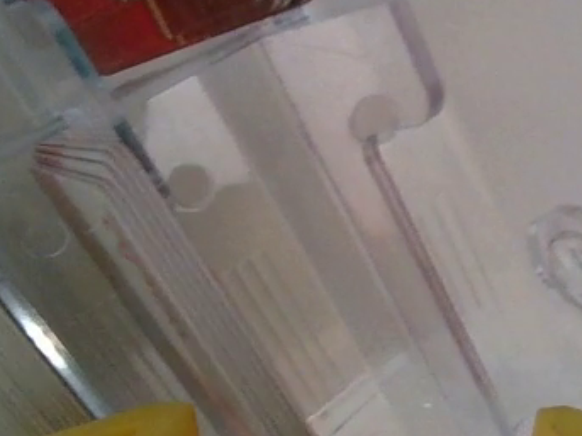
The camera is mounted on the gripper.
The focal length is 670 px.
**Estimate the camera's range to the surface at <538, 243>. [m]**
I'd say 0.187 m.

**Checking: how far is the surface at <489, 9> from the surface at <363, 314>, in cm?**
Best guess: 8.5 cm.

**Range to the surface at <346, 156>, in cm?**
I'd say 16.1 cm.

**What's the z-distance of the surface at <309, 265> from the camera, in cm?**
Its depth is about 16.3 cm.

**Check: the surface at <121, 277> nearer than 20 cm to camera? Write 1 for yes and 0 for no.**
1

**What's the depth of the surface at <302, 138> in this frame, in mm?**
The surface at <302, 138> sits about 155 mm away.

